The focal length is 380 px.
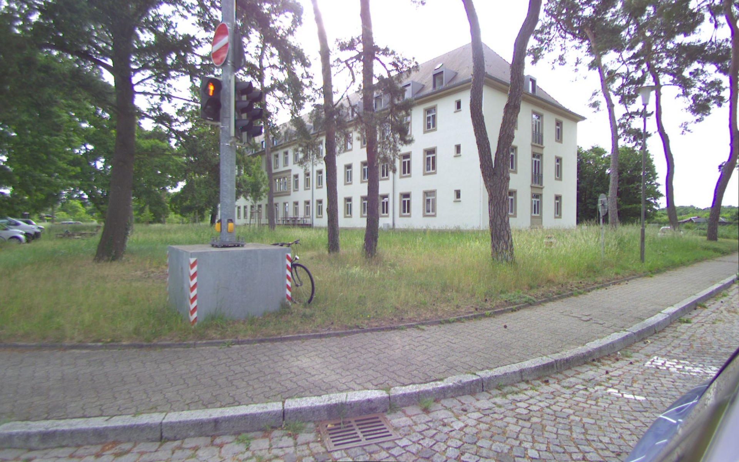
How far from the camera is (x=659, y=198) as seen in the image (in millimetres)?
73200

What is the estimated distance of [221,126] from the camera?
5698 millimetres

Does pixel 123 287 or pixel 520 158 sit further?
pixel 520 158

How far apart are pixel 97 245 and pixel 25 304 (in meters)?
5.91

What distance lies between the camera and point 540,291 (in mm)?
7354

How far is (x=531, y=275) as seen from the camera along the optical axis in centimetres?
791

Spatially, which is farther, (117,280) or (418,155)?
(418,155)

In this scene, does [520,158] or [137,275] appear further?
[520,158]

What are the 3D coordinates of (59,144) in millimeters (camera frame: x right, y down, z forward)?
(-15047, -3893, 18876)

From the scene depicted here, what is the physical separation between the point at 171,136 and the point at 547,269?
1026 centimetres

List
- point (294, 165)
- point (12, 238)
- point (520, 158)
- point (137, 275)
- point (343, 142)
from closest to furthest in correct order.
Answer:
point (343, 142)
point (137, 275)
point (12, 238)
point (520, 158)
point (294, 165)

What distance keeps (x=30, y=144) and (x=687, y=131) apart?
4119 cm

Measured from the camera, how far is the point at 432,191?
3471 cm

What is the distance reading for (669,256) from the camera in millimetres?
12828

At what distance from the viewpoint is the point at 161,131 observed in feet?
35.5

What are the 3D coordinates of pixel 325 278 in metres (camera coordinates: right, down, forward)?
(-0.74, 0.94, 7.18)

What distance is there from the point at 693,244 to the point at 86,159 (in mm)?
48081

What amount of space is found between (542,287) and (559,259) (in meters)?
1.46

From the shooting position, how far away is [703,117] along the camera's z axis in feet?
89.0

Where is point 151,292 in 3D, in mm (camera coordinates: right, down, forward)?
(-3739, 1108, 6695)

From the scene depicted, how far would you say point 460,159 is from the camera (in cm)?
3020

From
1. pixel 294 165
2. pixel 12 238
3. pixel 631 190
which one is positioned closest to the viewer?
pixel 12 238

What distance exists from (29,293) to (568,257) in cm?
1099
